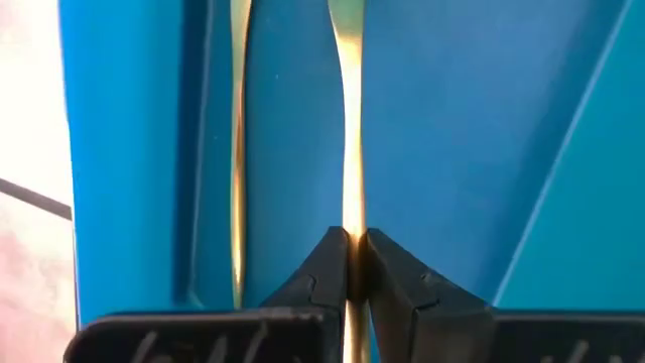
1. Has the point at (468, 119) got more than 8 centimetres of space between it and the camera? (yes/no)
Yes
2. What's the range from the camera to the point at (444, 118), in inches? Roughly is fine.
6 inches
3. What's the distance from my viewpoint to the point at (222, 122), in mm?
162 millimetres
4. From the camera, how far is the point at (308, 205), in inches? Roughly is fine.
7 inches
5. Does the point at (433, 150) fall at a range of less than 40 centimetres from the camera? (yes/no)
Yes
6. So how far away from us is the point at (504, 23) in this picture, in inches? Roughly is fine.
5 inches
